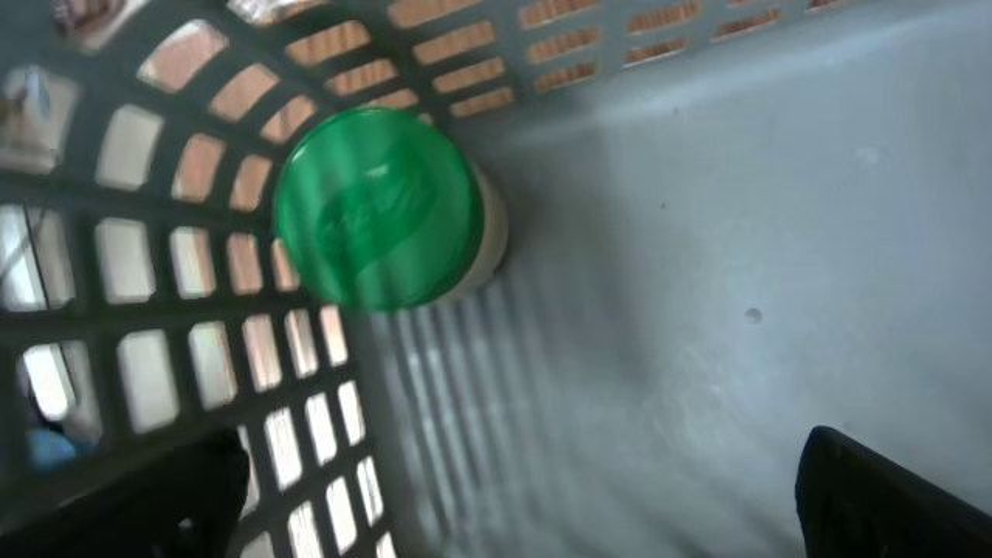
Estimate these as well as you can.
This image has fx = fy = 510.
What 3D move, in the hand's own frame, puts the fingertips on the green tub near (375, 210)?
3.8cm to the left / 2.2cm up / 8.1cm forward
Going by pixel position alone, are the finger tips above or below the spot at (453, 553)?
above
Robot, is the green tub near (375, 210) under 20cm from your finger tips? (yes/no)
yes
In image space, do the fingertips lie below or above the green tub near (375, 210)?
below
